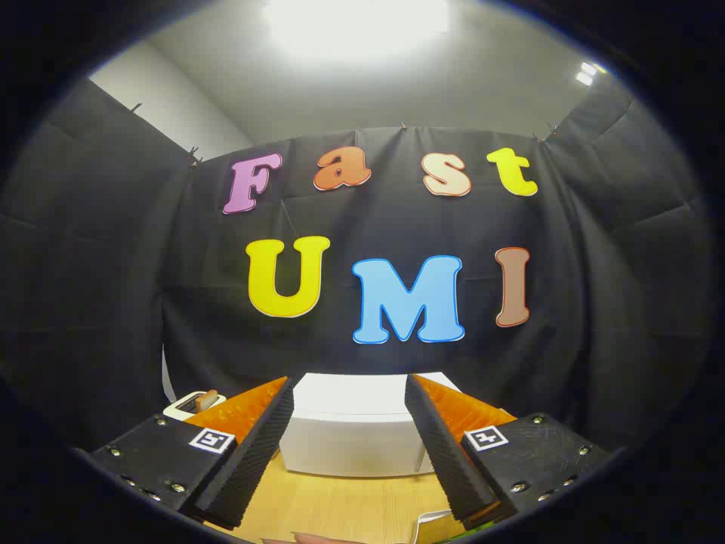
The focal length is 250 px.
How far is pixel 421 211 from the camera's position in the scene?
2.652 feet

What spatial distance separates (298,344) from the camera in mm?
757

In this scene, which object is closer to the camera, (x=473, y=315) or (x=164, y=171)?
(x=473, y=315)

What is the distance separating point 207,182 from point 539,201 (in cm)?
147.9

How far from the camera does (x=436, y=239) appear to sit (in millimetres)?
776

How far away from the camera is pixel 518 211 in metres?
0.775

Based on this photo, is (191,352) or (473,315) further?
(191,352)

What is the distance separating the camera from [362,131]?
961 mm

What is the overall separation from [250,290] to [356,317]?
387 mm

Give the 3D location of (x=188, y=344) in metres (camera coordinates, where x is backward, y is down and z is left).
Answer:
(-0.776, 0.330, 0.699)

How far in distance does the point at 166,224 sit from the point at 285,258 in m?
0.648

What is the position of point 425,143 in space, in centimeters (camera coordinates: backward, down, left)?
(-90.4, -63.4, -27.5)

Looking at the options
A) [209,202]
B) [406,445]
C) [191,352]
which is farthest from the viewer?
[209,202]

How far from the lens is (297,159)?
3.094 ft

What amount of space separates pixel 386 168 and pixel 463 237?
41.7 cm

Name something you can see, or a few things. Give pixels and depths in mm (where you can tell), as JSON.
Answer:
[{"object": "small white dish", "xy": [192, 405], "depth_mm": 458}, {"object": "white microwave", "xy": [352, 430], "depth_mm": 388}, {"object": "wooden table", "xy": [345, 502]}]

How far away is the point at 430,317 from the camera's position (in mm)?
721

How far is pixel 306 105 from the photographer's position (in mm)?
1806
